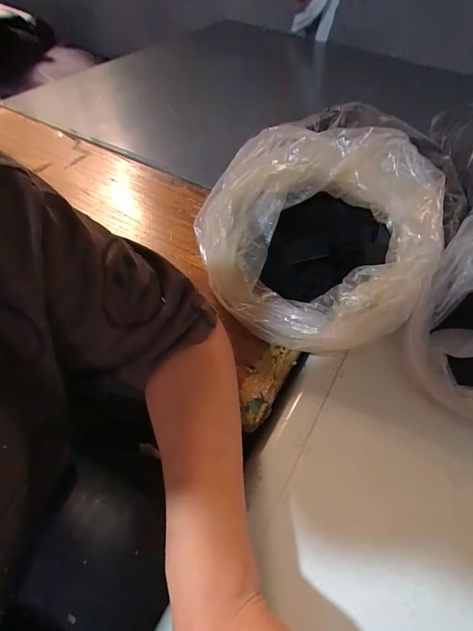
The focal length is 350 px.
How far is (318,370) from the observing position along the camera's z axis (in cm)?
39.9

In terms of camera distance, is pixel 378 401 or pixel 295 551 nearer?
pixel 295 551

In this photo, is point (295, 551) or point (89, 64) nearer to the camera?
point (295, 551)

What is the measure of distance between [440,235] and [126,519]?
458 mm

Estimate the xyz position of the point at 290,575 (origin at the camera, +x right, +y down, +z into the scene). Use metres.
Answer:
(0.044, 0.210, 0.280)

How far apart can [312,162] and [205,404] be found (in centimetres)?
30.4

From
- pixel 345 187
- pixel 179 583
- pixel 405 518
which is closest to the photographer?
pixel 179 583

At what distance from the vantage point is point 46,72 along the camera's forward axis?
125.2 cm

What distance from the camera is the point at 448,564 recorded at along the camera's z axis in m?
0.293

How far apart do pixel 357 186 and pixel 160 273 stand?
0.909ft

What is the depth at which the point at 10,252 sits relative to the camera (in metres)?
0.189

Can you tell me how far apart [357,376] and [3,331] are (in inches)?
13.18

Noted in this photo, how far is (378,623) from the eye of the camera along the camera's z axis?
10.44 inches

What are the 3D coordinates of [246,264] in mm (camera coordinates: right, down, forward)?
(12, -62, 417)

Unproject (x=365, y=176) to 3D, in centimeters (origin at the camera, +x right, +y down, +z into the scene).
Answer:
(15.6, -16.8, 41.8)

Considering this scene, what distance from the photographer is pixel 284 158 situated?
420mm

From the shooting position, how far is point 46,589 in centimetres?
34.2

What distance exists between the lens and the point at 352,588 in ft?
0.911

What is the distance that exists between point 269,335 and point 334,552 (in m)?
0.208

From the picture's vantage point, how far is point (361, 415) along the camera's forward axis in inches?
14.35

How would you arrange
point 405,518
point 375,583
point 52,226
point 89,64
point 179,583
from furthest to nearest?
point 89,64 → point 405,518 → point 375,583 → point 179,583 → point 52,226

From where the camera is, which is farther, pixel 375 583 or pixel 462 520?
pixel 462 520

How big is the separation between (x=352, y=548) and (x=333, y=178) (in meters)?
0.387
